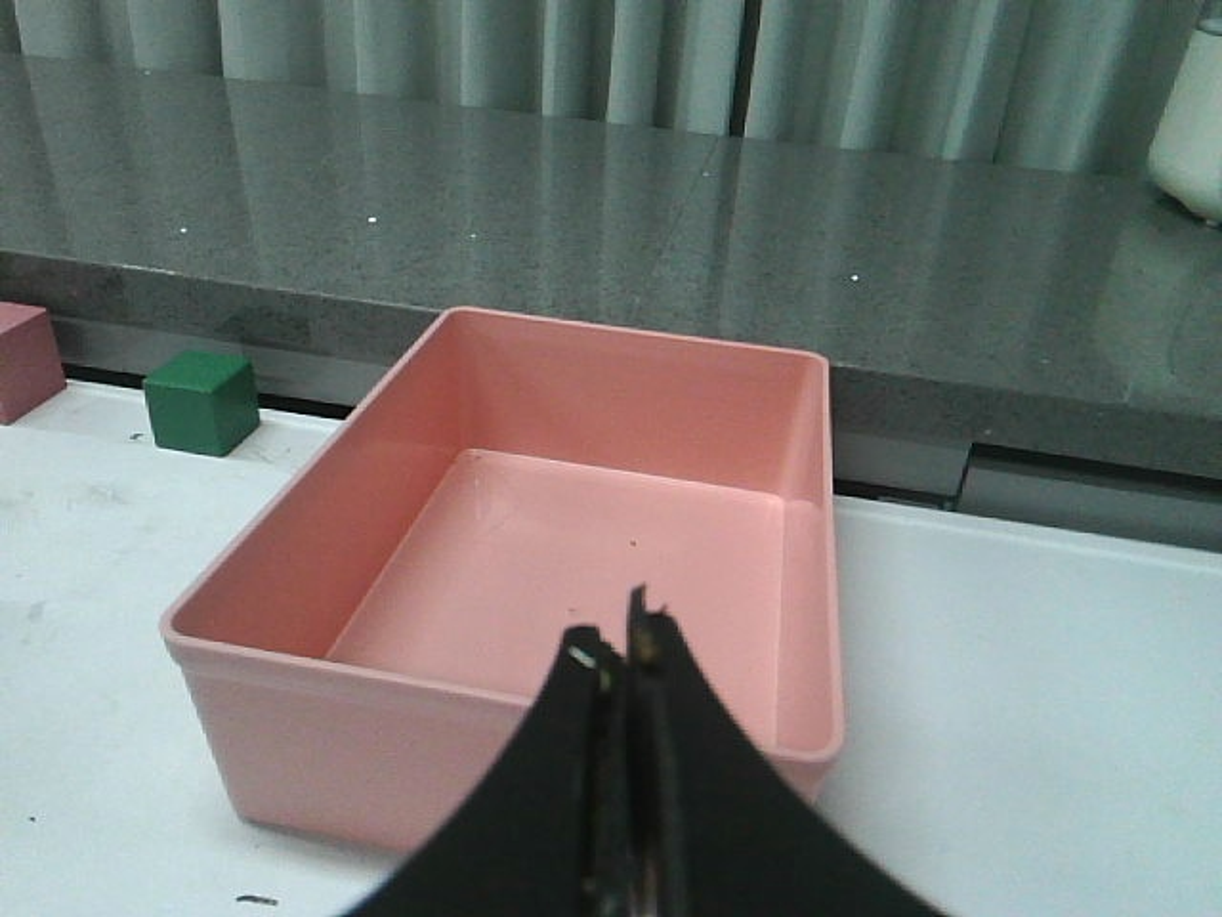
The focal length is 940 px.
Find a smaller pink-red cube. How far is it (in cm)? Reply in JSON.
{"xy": [31, 371], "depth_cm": 64.3}
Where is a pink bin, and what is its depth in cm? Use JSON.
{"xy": [537, 467], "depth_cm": 61.3}
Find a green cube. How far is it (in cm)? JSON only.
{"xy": [201, 396], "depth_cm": 59.0}
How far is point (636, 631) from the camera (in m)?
0.110
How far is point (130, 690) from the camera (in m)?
0.436
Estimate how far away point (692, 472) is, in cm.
60.8
